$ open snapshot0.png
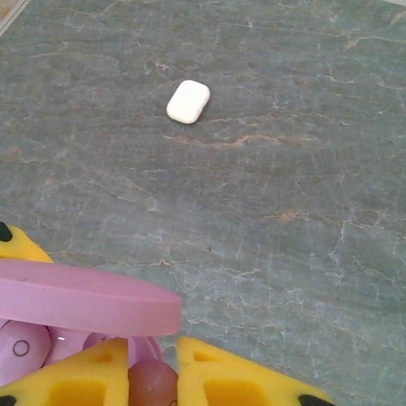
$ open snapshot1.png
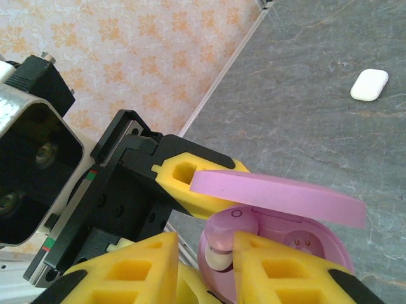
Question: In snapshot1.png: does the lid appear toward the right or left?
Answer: right

